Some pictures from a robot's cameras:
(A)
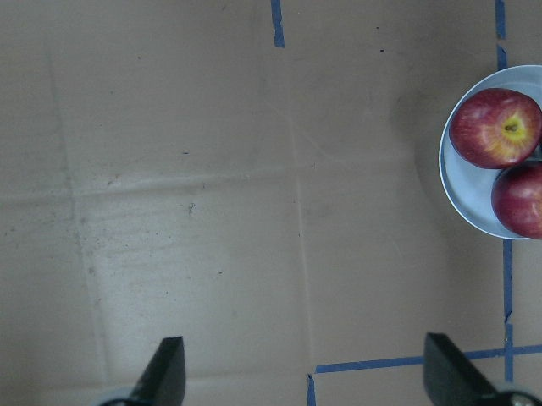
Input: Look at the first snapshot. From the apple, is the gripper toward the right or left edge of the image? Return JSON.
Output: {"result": "left"}
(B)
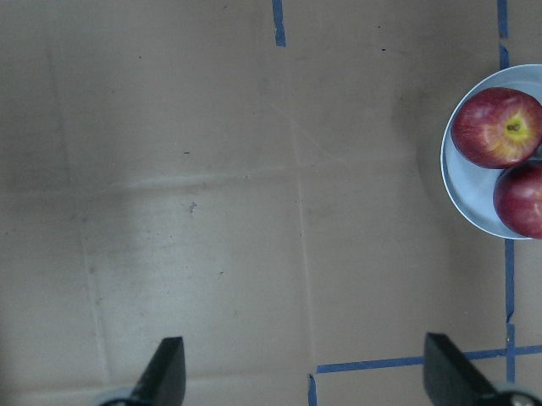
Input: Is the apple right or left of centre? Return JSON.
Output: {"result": "right"}
